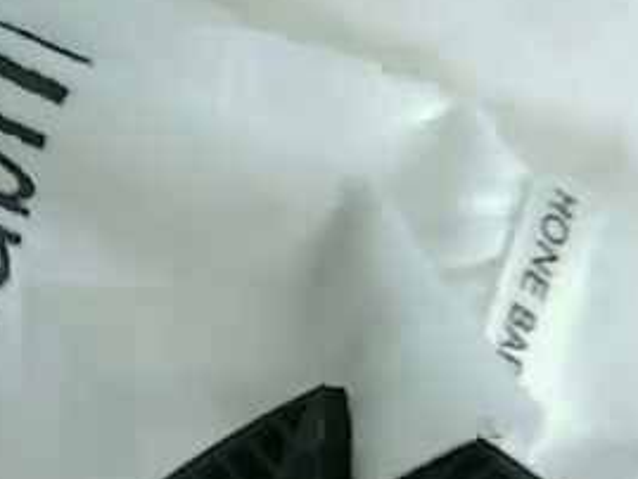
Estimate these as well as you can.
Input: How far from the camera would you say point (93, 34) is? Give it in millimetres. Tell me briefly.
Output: From the lens, point (93, 34) is about 146 millimetres away.
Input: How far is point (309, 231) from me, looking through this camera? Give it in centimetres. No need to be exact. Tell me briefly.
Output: The distance from the camera to point (309, 231) is 15 centimetres.
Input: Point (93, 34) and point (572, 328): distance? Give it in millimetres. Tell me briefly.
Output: Going straight from point (93, 34) to point (572, 328) covers 76 millimetres.
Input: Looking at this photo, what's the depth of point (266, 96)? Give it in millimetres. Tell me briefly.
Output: Point (266, 96) appears at a camera distance of 144 millimetres.
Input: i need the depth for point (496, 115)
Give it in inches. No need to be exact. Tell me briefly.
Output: The depth of point (496, 115) is 6 inches.
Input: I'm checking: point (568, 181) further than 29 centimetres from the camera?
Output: No.
